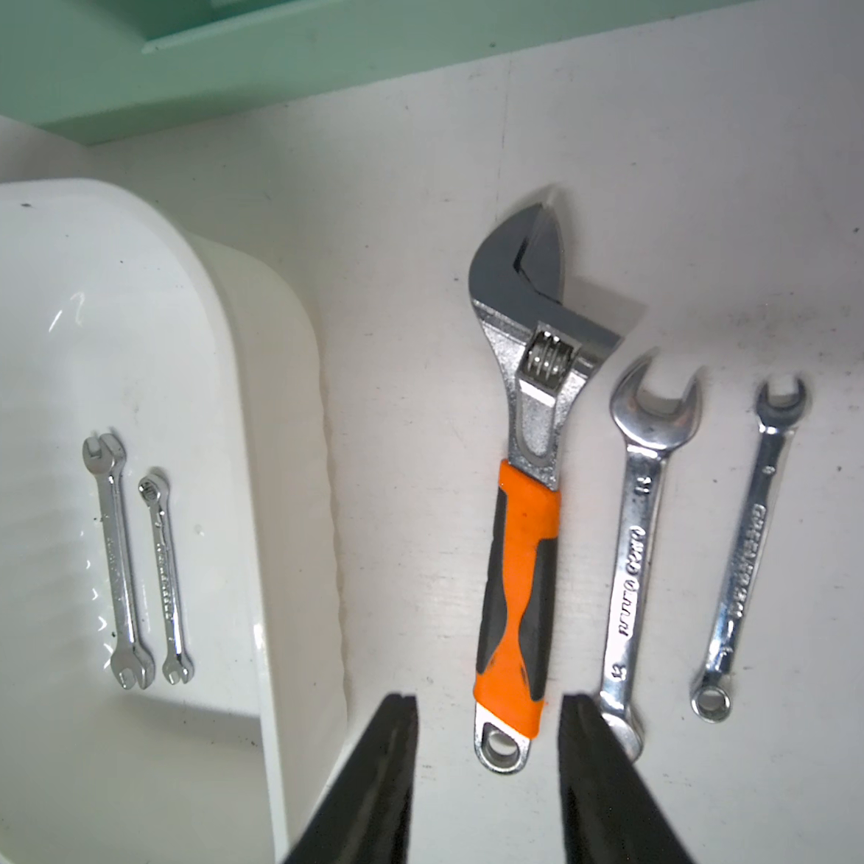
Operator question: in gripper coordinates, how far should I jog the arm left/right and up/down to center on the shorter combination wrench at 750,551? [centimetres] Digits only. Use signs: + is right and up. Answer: [9.5, -2.1]
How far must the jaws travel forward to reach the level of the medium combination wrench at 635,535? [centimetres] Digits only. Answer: 8.4
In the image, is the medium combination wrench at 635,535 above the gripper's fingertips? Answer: Yes.
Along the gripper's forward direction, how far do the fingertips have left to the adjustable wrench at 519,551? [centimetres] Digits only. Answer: 8.1
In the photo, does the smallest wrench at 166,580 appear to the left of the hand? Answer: Yes.
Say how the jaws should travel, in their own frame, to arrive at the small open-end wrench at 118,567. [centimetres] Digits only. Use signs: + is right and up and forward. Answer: [-17.4, -7.1, 12.4]
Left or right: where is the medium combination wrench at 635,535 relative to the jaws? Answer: right
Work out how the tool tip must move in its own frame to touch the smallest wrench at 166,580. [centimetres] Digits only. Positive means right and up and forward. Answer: [-14.7, -7.2, 11.7]
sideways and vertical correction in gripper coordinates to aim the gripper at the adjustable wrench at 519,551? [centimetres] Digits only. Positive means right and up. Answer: [1.5, -2.6]
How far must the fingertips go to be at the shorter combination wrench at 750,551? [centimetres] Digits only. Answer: 12.4
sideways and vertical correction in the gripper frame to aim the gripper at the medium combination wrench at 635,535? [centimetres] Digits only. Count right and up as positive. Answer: [5.7, -2.1]
